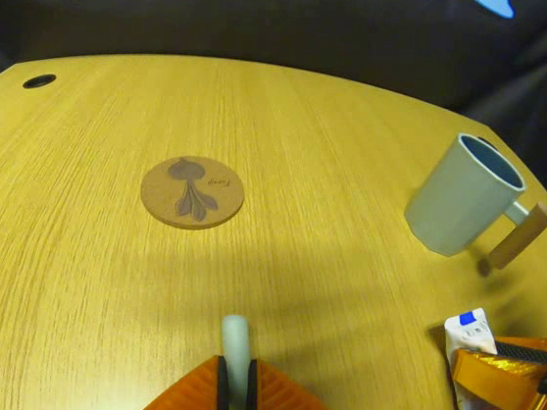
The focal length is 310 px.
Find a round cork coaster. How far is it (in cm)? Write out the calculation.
Location: (191, 186)
Opposite edges: (140, 192), (242, 192)
Apparent size = 242 − 140 = 102 px
Actual size ≈ 7.8 cm
Depth = focal length × actual size / apparent size = 310 × 7.8 / 102 = 23.7 cm
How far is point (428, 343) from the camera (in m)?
0.182
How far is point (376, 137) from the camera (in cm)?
35.9
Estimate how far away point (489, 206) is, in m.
0.181
